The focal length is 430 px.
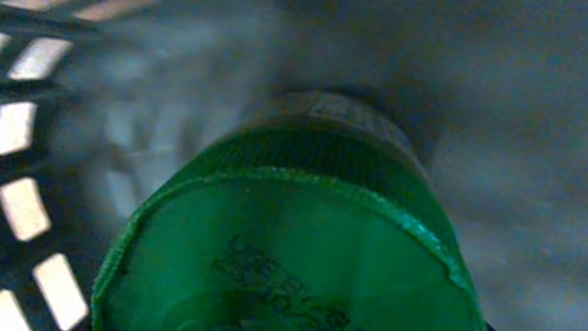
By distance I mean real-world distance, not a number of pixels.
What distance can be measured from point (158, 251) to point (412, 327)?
0.040 meters

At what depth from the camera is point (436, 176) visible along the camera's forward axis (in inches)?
5.76

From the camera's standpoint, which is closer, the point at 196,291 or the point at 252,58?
the point at 196,291

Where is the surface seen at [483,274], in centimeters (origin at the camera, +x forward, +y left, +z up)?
(15.3, -6.7, -3.9)

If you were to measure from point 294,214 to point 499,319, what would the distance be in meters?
0.127

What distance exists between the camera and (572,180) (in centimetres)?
14.0

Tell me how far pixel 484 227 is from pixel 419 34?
2.70 inches

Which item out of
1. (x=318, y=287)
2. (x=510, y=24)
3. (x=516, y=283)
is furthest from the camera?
(x=516, y=283)

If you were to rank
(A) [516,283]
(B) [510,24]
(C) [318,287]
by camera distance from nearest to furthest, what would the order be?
(C) [318,287] < (B) [510,24] < (A) [516,283]

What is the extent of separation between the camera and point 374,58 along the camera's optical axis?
5.44 inches

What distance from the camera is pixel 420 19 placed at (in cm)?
13.4

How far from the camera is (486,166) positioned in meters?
0.143

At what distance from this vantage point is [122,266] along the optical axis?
68 mm

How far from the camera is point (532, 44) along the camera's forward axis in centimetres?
13.2

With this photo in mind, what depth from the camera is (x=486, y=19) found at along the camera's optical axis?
0.132 metres

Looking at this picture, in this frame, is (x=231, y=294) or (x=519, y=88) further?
(x=519, y=88)

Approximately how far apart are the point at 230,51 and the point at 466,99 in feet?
0.256

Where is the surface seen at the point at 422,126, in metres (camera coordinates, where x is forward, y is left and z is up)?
(0.143, -0.042, 0.013)

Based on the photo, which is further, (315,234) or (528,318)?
(528,318)

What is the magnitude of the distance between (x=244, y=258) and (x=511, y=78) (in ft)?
0.361

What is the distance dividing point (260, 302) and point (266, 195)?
1.6 centimetres

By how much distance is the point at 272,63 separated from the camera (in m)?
0.143

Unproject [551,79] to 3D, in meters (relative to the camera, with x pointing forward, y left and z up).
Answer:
(0.133, -0.078, 0.026)
